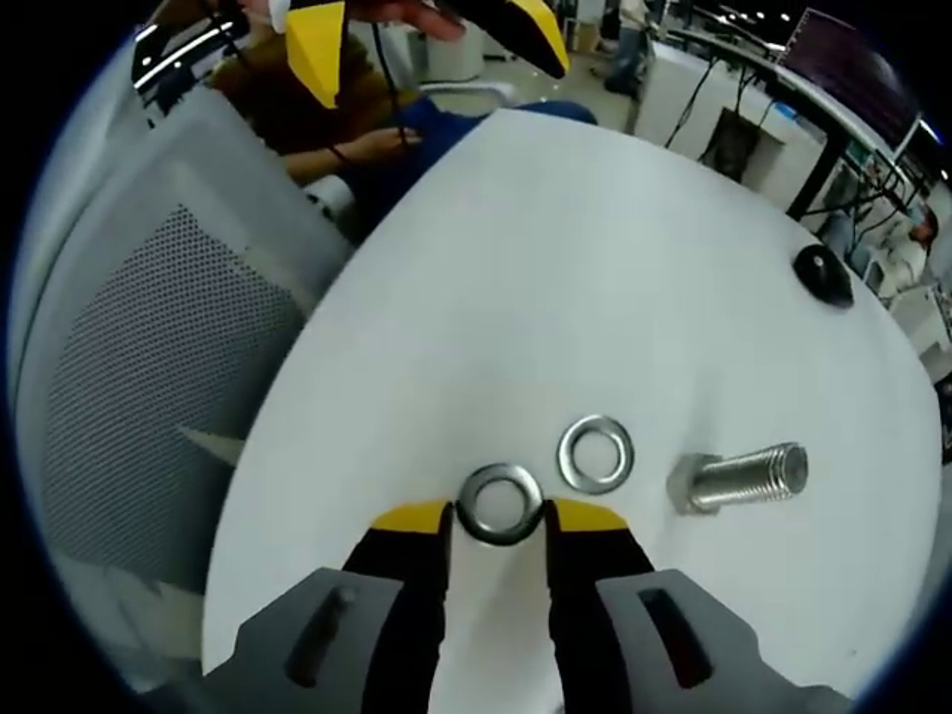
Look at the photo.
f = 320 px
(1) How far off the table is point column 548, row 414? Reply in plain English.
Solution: Its height is 0.0 cm.
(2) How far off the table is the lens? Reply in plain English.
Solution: It's 13.8 cm up.
